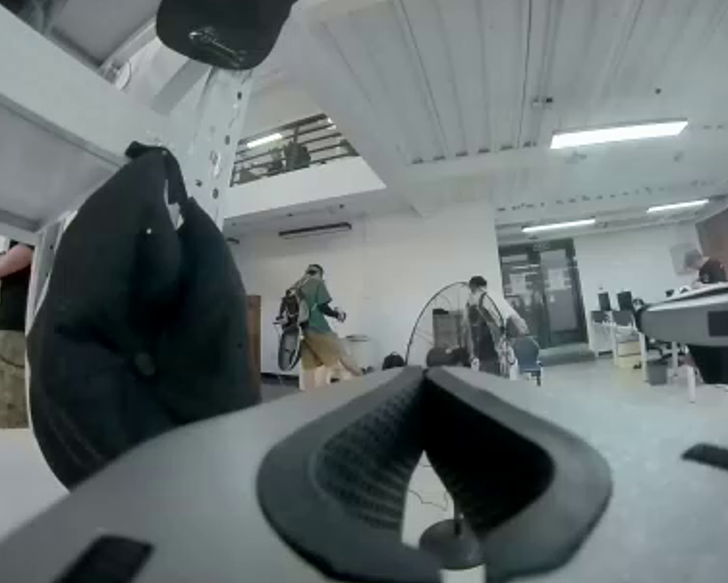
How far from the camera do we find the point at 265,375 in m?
4.894

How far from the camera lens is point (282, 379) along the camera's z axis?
4.894m

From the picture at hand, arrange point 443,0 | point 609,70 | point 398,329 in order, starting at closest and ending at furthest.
1. point 443,0
2. point 609,70
3. point 398,329

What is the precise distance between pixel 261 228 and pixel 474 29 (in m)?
4.209

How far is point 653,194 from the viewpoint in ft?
10.018

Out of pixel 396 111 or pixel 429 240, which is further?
pixel 429 240

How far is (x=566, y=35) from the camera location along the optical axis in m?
1.035

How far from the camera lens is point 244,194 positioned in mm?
3620

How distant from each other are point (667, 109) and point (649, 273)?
402.2 centimetres

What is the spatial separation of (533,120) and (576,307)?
414.9cm

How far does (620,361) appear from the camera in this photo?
12.520 ft

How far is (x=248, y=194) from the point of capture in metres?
3.596

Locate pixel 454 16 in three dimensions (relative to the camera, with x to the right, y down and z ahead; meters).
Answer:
(0.437, -1.485, 1.075)

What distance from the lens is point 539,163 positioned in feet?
7.553

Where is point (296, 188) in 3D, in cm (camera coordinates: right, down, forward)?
(-83.4, -119.7, 331.4)

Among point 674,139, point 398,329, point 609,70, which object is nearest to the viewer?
point 609,70

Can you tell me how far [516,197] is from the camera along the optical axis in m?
3.575

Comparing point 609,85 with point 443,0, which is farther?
point 609,85

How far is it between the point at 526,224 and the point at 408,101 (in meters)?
3.083

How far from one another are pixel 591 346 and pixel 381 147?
5.323 m

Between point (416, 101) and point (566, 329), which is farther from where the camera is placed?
point (566, 329)

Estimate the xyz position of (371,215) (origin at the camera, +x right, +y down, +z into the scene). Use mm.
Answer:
(95, -1124, 4203)

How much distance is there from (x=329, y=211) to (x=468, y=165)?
7.170ft
